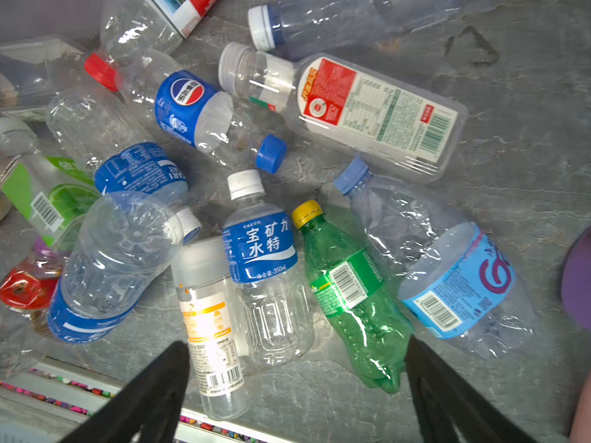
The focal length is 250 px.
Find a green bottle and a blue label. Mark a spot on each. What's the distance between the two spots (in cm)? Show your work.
Green bottle: pixel (351, 291), depth ~ 20.1 cm
Blue label: pixel (260, 248), depth ~ 20.7 cm
Difference across the image ~ 8.1 cm
Depth difference = 20.7 - 20.1 = 0.6 cm
Straight-line distance = sqrt(difference across the image**2 + depth difference**2) = sqrt(8.1**2 + 0.6**2) = 8.1 cm
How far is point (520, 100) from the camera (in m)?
0.233
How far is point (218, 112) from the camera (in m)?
0.212
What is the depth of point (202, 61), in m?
0.266
